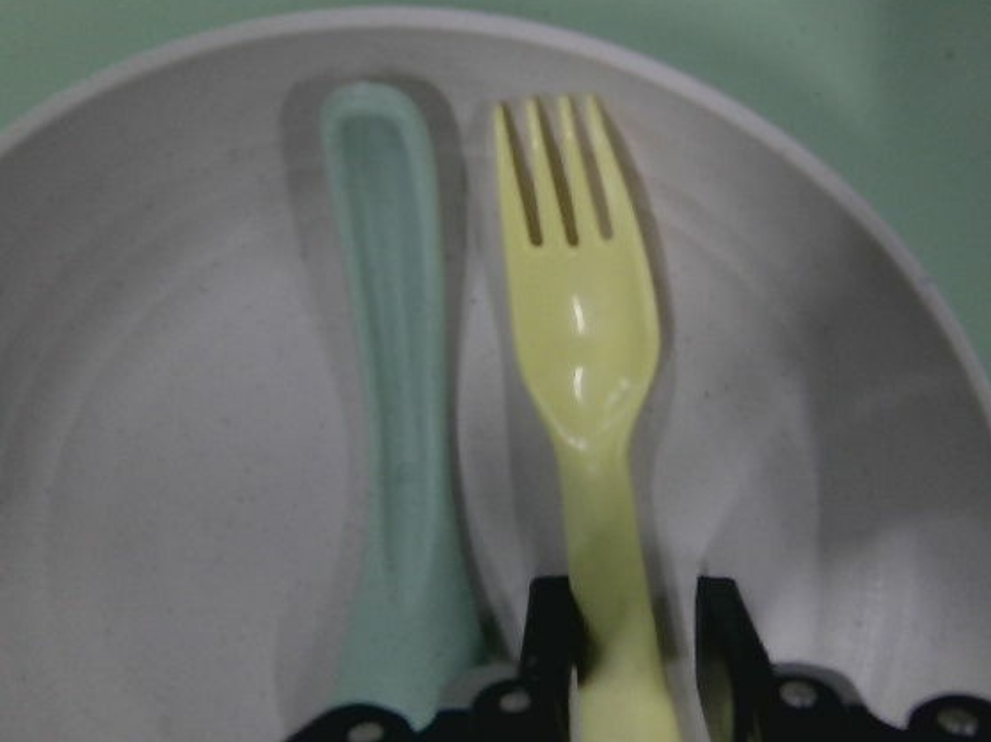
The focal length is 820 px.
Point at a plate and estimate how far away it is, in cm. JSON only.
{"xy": [823, 457], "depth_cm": 15.0}
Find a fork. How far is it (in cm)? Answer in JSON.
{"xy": [581, 293], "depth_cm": 13.6}
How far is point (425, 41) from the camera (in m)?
0.124
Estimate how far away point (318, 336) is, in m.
0.145
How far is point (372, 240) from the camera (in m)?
0.136
